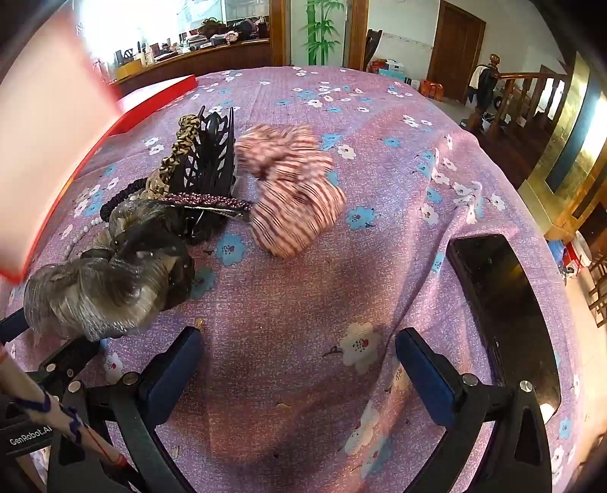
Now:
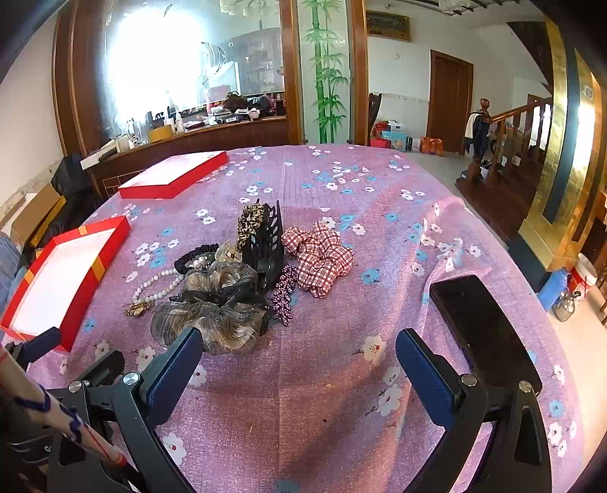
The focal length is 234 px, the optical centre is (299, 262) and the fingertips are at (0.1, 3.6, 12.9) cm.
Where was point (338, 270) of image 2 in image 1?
[313, 207]
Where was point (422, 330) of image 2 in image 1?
[435, 311]
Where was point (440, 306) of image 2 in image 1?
[462, 276]
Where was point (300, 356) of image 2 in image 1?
[241, 349]
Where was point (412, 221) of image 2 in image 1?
[420, 149]
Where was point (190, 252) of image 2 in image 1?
[121, 192]
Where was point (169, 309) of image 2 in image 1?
[54, 273]
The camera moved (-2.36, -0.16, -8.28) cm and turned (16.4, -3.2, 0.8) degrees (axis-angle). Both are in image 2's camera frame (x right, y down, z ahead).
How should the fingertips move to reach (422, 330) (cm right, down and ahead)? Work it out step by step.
Same point in image 1: (435, 311)
Lens distortion: large, but it has little effect on this depth
Corrected for the turn = (435, 311) rotated by (-16.4, 3.2, -0.8) degrees = (471, 389)
Disparity in y = 389 - 330 = 59 px
Pixels from centre = 389 - 262 = 127 px
Depth = (focal length * move down - pixels from centre * move ahead) / disparity = (234 * (-0.16) - 127 * (-8.28)) / 59 = (-37.44 - (-1051.56)) / 59 = 1014.12 / 59 = 17.2 cm
Right of the camera ~ 10.4 cm
Down from the camera ~ 5.7 cm
From the fingertips = (right, down, depth) - fingertips = (10.4, 5.7, 17.2) - (0.1, 3.6, 12.9) = (10.3, 2.1, 4.3) cm
Is that point where the fingertips would close? no
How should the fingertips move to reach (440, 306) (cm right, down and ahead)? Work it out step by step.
Same point in image 1: (462, 276)
Lens distortion: large, but it has little effect on this depth
Corrected for the turn = (462, 276) rotated by (-16.4, 3.2, -0.8) degrees = (494, 346)
Disparity in x = 494 - 440 = 54 px
Pixels from centre = 494 - 299 = 195 px
Depth = (focal length * move right - pixels from centre * move ahead) / disparity = (234 * (-2.36) - 195 * (-8.28)) / 54 = (-552.24 - (-1614.6)) / 54 = 1062.36 / 54 = 19.7 cm
Right of the camera ~ 14.0 cm
Down from the camera ~ 4.4 cm
From the fingertips = (right, down, depth) - fingertips = (14.0, 4.4, 19.7) - (0.1, 3.6, 12.9) = (13.9, 0.8, 6.8) cm
Is that point where the fingertips would close? no
